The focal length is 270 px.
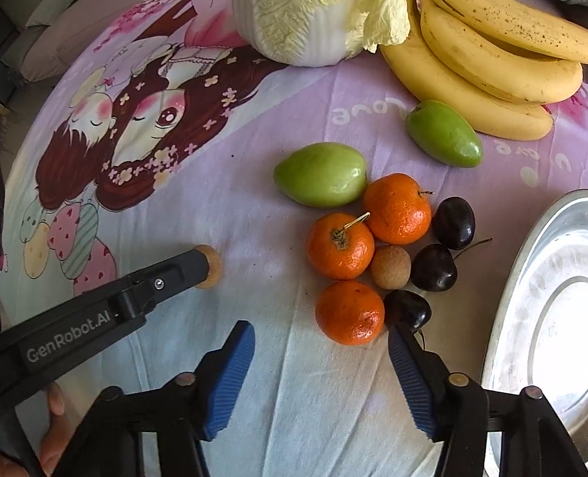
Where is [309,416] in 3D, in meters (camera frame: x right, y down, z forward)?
(0.007, 0.109, 0.142)

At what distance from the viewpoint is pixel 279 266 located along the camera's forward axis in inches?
6.58

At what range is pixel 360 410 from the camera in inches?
5.43

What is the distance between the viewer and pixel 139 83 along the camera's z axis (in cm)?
22.7

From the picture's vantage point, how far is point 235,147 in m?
0.190

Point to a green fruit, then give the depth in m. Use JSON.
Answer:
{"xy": [321, 180], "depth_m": 0.146}

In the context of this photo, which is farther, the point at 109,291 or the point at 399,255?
the point at 399,255

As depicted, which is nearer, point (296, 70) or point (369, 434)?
point (369, 434)

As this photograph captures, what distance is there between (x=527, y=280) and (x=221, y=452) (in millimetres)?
245

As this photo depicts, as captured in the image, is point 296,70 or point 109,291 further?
point 296,70

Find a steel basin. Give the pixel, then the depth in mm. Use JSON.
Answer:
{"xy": [514, 296], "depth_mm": 109}

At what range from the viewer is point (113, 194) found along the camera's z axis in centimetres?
20.7

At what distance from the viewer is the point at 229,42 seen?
227 mm

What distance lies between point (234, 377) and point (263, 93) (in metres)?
0.200

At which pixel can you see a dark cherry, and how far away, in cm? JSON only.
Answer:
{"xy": [408, 310], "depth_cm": 13.2}

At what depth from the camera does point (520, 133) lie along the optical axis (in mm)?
150

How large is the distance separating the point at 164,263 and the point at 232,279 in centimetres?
5.0

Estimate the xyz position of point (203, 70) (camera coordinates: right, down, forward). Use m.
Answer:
(-0.090, -0.161, 0.218)

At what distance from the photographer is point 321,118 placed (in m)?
0.182

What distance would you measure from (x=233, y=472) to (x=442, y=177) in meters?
0.257
